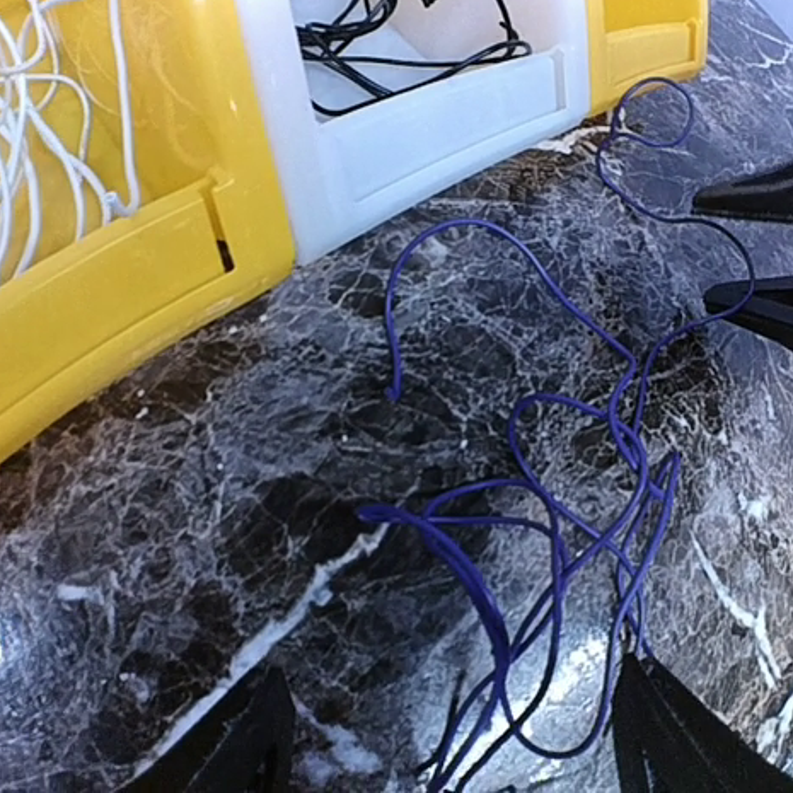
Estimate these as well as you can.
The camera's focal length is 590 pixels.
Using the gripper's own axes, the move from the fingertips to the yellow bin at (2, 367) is 8.2 cm left, 5.5 cm up and 1.6 cm forward.
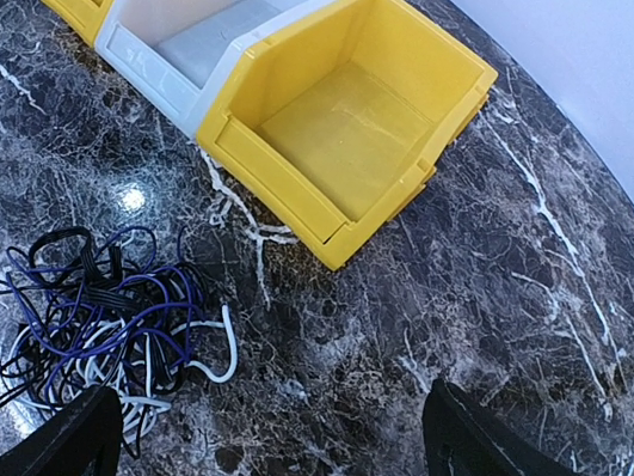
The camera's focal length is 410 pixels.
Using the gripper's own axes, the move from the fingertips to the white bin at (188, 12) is 7.2 cm left, 9.7 cm up and 29.6 cm forward.
